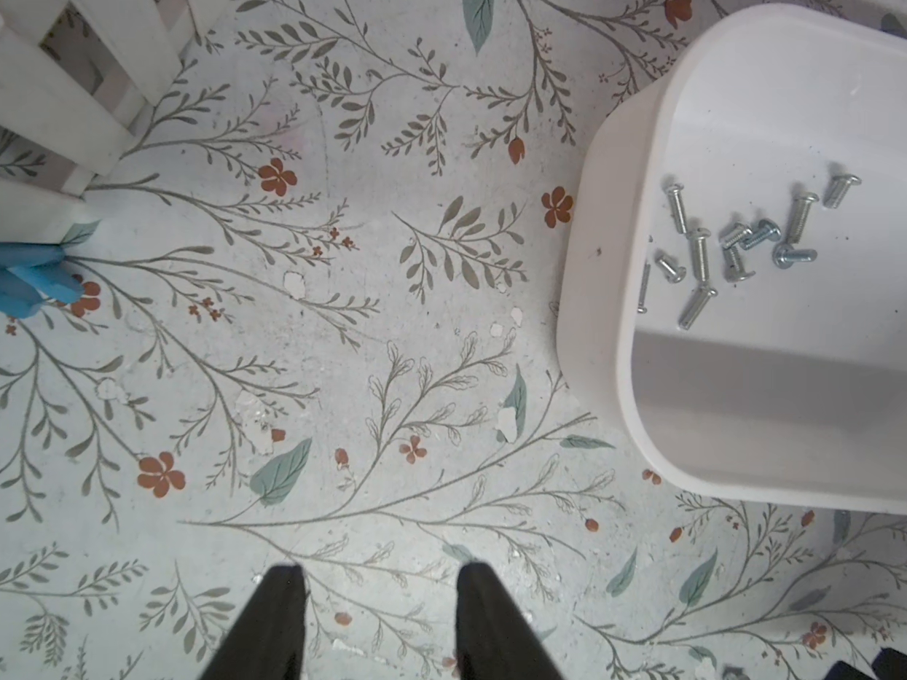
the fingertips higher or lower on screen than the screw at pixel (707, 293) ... Lower.
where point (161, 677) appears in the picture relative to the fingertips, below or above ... Below.
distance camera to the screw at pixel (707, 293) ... 0.24 m.
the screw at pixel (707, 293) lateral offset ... 0.15 m to the right.
